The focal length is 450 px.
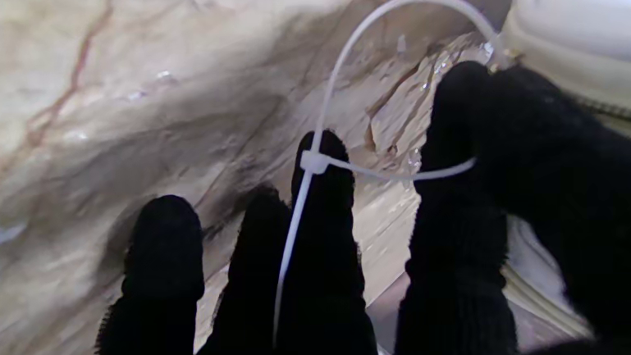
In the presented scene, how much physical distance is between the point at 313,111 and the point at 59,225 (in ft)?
0.283

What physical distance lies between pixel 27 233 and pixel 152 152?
3.1 centimetres

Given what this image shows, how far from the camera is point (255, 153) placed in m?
0.141

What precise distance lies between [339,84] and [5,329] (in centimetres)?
11.8

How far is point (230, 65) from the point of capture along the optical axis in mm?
108

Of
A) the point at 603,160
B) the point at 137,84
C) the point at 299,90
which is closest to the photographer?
the point at 603,160

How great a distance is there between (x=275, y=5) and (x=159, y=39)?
0.106 ft

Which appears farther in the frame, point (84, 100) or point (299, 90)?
point (299, 90)

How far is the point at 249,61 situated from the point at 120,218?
51 millimetres

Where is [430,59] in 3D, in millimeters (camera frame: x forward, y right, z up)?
(207, 53, 55)

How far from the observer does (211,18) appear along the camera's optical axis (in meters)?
0.093

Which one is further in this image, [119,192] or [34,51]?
[119,192]

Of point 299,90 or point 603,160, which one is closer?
point 603,160

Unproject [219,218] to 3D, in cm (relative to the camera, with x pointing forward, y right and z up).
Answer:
(15.0, -3.2, -1.3)

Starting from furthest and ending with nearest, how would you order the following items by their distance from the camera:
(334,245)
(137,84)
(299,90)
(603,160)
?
(299,90) → (334,245) → (137,84) → (603,160)

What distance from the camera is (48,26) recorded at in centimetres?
6.9

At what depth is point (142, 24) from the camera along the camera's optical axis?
0.267 feet

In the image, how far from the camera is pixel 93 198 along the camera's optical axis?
0.327 feet

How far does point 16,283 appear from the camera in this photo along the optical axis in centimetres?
9.8

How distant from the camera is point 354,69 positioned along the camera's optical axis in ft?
0.514

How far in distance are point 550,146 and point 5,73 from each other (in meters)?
0.087

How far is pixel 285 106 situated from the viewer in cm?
13.8

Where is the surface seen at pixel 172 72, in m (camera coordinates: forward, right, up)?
(0.095, -0.031, 0.023)
